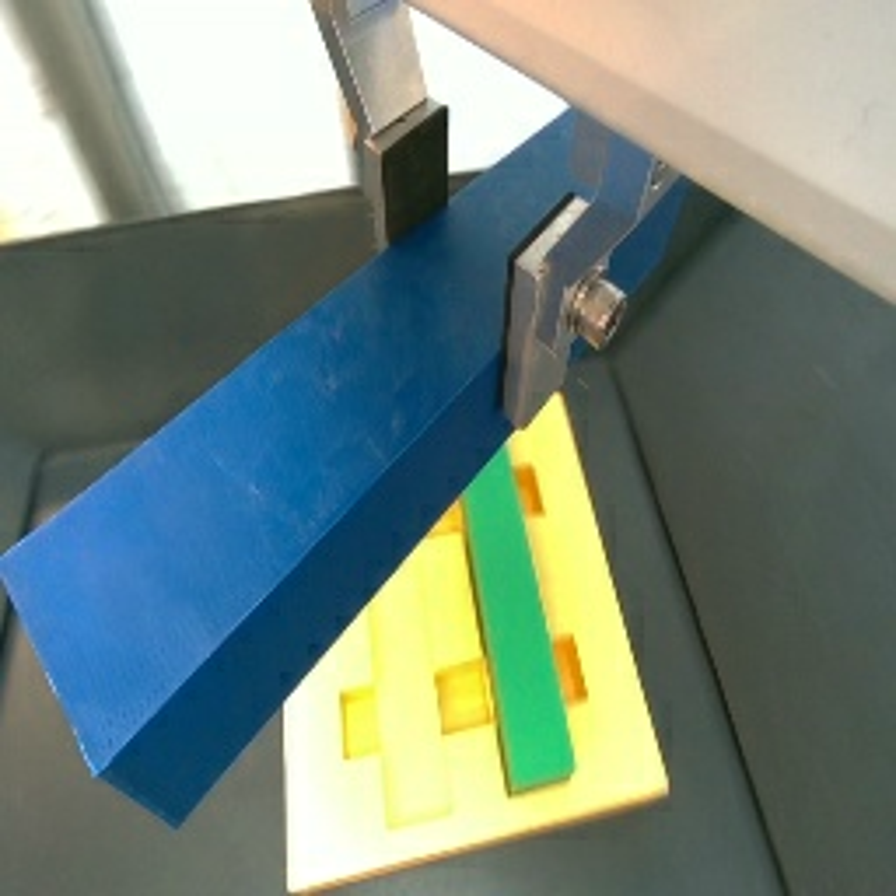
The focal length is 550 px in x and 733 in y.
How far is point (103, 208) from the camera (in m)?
0.430
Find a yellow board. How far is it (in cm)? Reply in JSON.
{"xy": [372, 785], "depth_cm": 32.9}
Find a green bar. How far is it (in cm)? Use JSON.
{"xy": [533, 729], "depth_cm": 31.8}
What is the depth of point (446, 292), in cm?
14.8
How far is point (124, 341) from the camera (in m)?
0.434
